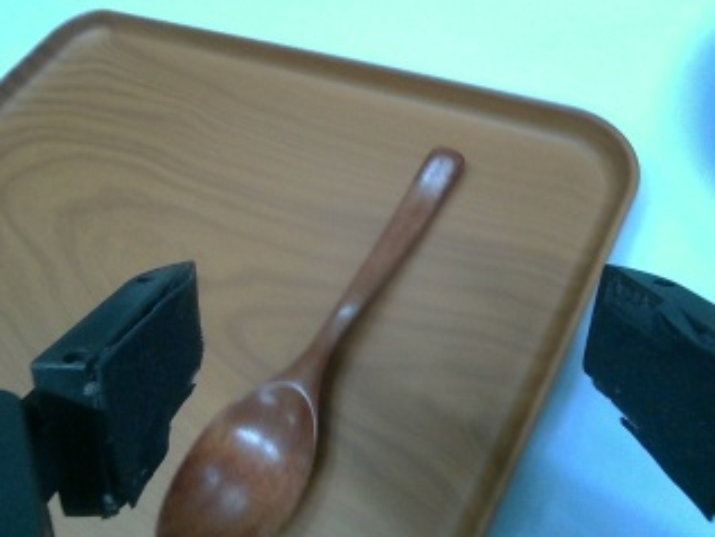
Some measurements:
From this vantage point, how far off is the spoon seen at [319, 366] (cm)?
18.2 cm

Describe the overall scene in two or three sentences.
A glossy reddish-brown spoon lies diagonally on a brown tray with a wood-grain pattern. The tray has rounded corners and a raised rim, and it rests on a pale surface with a bluish tint. Two dark gripper jaws come in from the left and right sides.

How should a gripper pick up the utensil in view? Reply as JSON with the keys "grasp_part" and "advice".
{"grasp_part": "handle", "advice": "Close the jaws across the narrow handle and lift gently, since the glossy surface may be slippery."}

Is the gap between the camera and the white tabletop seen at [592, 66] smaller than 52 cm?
Yes

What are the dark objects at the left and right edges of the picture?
The gripper's jaws

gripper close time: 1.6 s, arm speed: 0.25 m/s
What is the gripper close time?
1.6 s

